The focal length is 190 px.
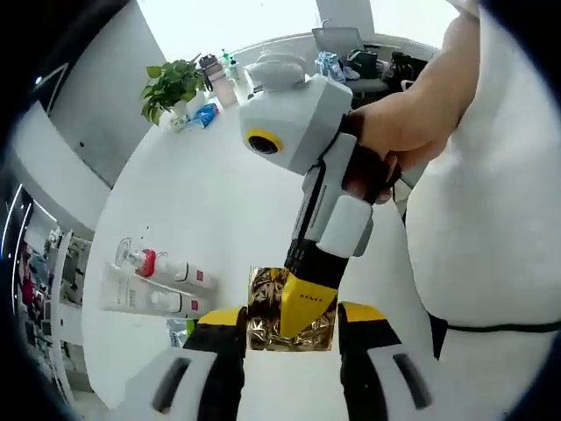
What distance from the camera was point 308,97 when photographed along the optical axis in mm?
92

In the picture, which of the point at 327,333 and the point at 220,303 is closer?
the point at 327,333

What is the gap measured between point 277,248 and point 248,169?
0.207 m

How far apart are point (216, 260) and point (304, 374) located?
239 mm

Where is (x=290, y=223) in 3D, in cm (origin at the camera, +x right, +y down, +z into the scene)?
(0.3, 0.1, 31.3)

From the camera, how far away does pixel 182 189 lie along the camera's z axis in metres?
0.435

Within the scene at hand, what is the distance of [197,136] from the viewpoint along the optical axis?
1.893 ft

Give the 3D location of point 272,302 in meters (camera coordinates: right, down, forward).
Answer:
(-0.011, 0.050, 0.109)

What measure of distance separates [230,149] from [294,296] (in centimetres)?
46.7

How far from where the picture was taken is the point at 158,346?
243 mm

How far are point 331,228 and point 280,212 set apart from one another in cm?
24.2

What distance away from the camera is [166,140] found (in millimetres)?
673

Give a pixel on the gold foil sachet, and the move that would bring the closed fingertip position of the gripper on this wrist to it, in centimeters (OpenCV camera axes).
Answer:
(263,309), offset (-1.4, 0.5, -1.6)

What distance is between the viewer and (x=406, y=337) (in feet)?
0.603

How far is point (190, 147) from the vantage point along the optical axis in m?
0.545

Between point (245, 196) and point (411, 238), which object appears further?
point (245, 196)

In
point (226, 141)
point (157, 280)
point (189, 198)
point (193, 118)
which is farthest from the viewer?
point (193, 118)

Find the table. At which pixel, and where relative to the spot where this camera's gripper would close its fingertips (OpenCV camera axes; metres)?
[219,184], offset (-0.158, -0.138, 0.280)

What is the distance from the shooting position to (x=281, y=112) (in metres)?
0.097

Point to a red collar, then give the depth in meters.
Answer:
(147, 263), 0.185 meters
